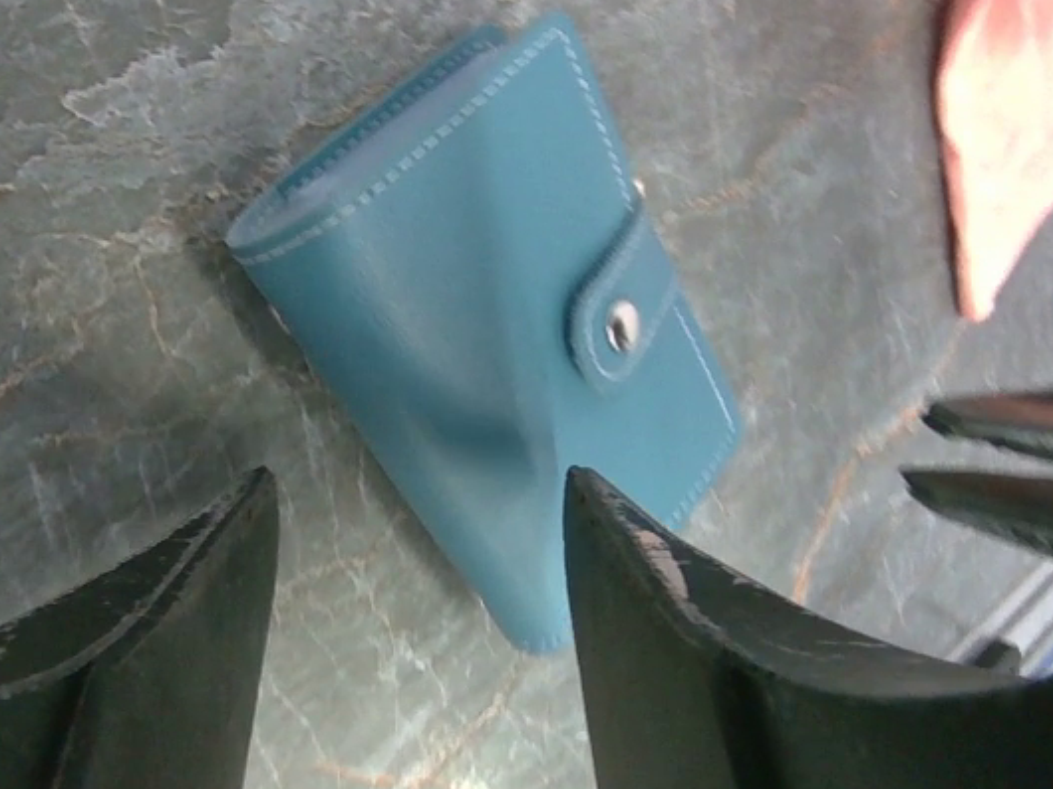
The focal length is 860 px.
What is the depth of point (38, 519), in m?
0.133
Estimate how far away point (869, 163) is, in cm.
27.3
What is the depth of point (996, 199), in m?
0.322
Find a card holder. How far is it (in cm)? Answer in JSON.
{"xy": [453, 253], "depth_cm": 13.9}
